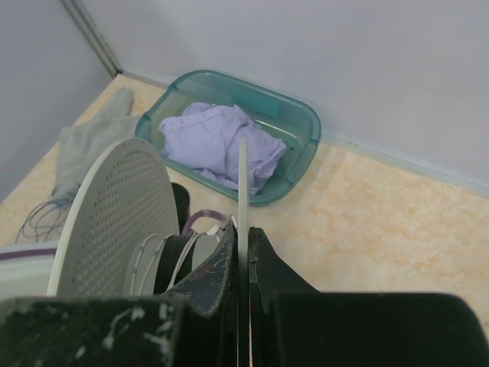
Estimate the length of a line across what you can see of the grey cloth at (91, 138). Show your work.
True span ≈ 26.4 cm
Edge pixels: (56, 175), (132, 97)
Span in the image = √((132 − 56)² + (175 − 97)²) = 109 px
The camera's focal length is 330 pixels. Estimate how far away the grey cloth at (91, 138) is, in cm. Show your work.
Distance = focal length × true span ÷ span in the image = 330 × 26.4 ÷ 109 = 79.9 cm
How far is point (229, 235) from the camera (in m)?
0.128
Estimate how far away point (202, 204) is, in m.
0.689
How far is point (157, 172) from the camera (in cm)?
19.9
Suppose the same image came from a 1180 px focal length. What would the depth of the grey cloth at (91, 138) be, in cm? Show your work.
Distance = focal length × true span ÷ span in the image = 1180 × 26.4 ÷ 109 = 285.8 cm
